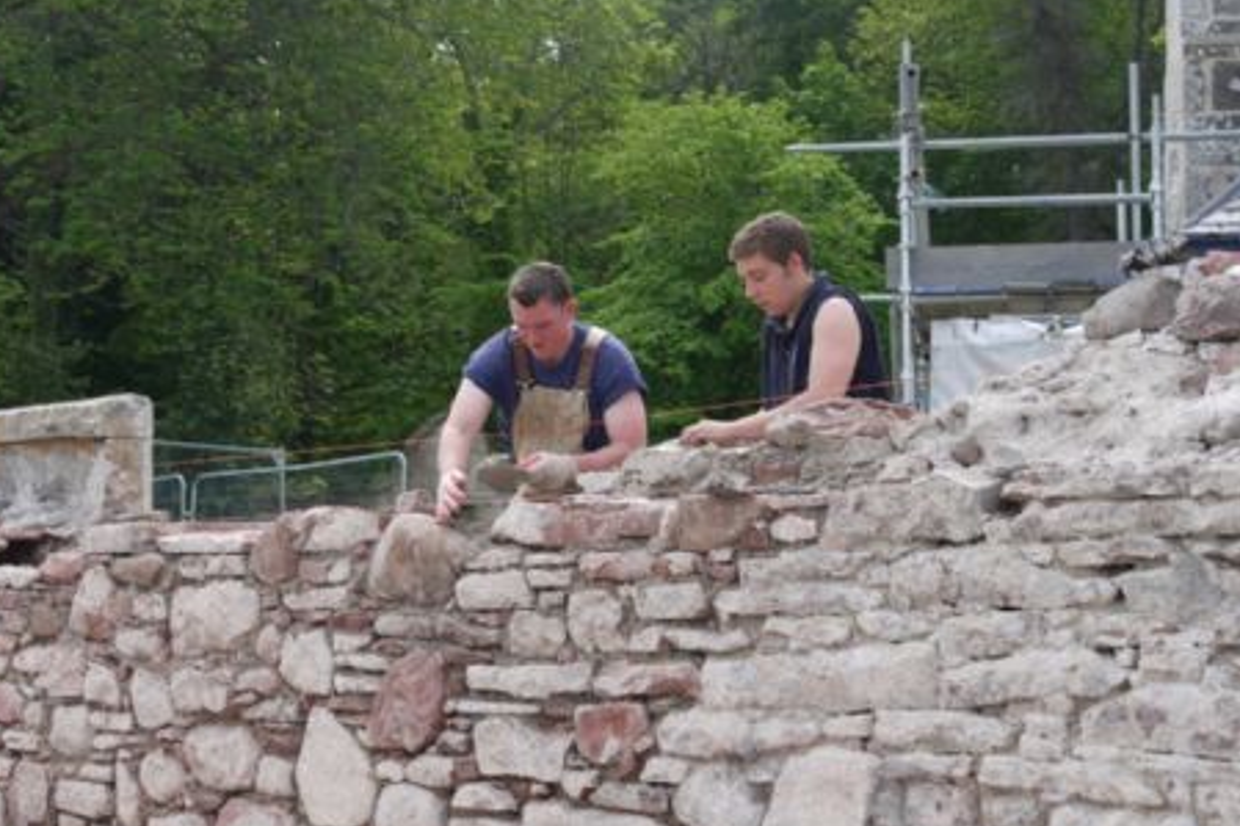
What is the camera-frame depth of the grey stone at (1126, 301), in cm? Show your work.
Edges: (1083, 313), (1180, 294)
Actual size parallel to the image plane: about 22.9 cm
Apparent size = sqrt((1180 - 1083)^2 + (313 - 294)^2) = 99 px
Focal length: about 2200 px
Depth = focal length * actual size / apparent size = 2200 * 22.9 / 99 = 508.9 cm
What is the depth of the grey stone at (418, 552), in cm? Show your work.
Edges: (431, 515), (389, 601)
Actual size parallel to the image plane: about 26.6 cm
Apparent size = sqrt((431 - 389)^2 + (601 - 515)^2) = 96 px
Depth = focal length * actual size / apparent size = 2200 * 26.6 / 96 = 609.6 cm
